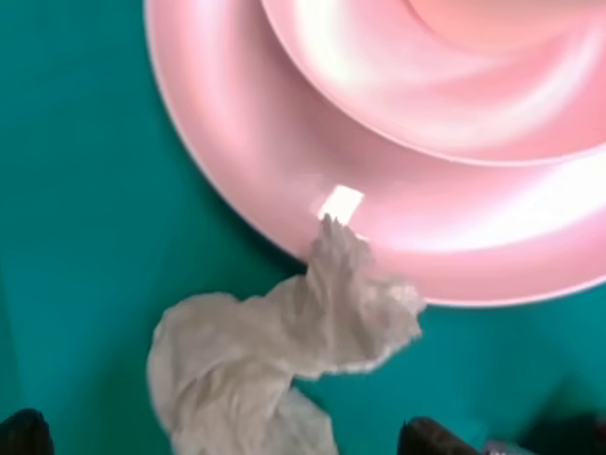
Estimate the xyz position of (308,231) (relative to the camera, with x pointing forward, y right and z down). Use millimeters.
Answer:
(170, 1, 1)

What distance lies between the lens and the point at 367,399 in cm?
18.5

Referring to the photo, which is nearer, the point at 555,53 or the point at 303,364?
the point at 303,364

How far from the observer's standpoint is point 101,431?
18.1cm

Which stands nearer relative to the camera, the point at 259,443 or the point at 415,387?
the point at 259,443

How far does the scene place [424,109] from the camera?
0.18m

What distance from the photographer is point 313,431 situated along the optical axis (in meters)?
0.17

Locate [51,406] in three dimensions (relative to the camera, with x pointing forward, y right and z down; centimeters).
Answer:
(18.1, -8.4, 6.0)

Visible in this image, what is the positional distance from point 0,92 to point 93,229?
0.195 ft

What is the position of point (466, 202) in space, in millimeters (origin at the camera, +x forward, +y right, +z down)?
(179, 48, -7)

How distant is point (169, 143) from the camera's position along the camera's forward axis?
190 mm

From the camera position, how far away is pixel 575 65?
186 millimetres

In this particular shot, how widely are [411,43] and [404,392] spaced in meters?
0.11

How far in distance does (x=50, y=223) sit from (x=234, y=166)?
0.229ft

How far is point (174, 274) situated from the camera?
0.612ft

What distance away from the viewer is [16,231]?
0.18 metres

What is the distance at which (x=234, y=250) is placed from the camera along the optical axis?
0.19 metres

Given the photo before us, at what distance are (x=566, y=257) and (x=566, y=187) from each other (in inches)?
0.85

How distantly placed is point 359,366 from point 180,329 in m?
0.05

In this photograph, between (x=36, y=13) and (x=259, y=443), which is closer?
(x=259, y=443)

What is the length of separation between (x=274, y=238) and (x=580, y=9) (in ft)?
0.31
